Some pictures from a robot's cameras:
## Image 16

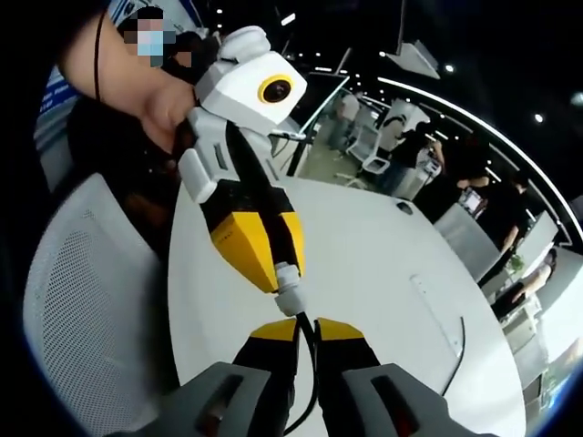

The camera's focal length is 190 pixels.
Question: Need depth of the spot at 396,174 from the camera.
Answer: 246.9 cm

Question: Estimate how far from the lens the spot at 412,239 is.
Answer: 66.4 cm

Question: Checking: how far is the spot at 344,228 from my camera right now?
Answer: 53.3 cm

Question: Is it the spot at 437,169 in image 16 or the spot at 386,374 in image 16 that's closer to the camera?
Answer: the spot at 386,374 in image 16

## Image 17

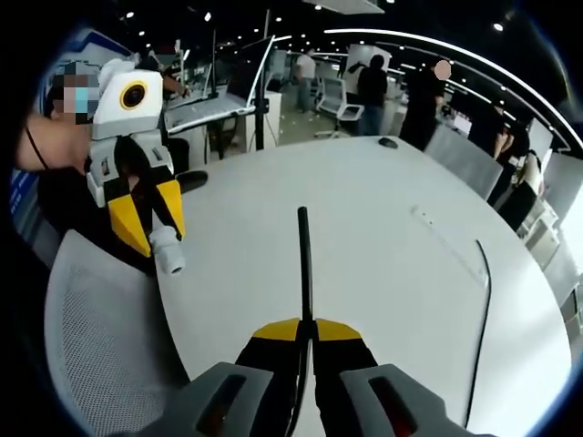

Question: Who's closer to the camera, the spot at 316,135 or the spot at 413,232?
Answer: the spot at 413,232

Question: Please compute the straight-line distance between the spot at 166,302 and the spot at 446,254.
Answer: 57.2 cm

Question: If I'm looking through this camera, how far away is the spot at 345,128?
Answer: 271.6 cm

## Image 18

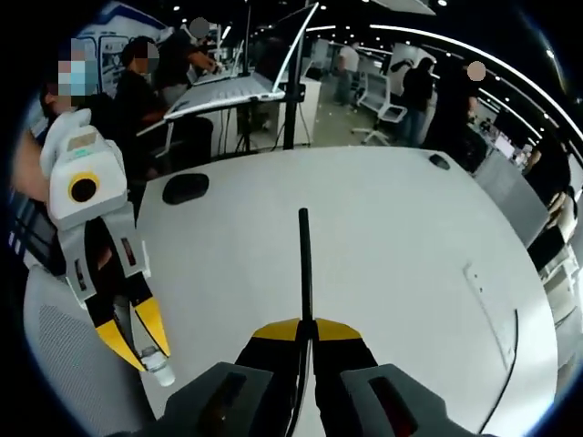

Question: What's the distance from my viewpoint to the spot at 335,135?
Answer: 236.4 cm

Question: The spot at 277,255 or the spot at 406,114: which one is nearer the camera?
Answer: the spot at 277,255

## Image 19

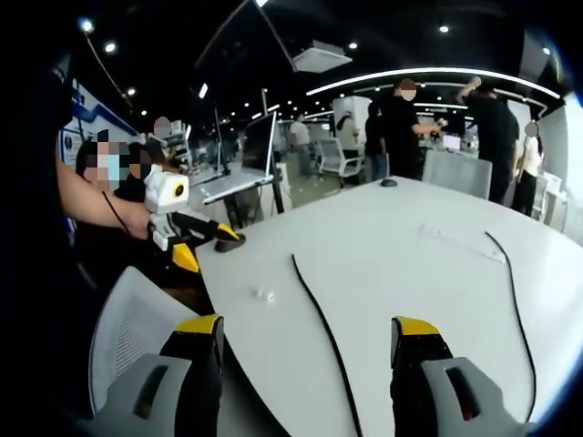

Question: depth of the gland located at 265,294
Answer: 36.2 cm

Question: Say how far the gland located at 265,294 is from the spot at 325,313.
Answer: 12.6 cm

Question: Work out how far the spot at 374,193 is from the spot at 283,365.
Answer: 81.4 cm

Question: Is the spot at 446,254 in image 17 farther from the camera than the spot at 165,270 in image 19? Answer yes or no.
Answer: no

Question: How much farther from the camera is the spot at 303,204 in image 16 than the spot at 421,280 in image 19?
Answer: 21.5 cm

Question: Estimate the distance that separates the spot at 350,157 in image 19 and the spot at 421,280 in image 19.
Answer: 256.7 cm

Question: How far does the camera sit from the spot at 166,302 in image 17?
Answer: 23.0 cm

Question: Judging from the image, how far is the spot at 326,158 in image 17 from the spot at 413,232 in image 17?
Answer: 35.5 cm

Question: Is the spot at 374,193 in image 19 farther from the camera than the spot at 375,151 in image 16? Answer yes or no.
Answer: no

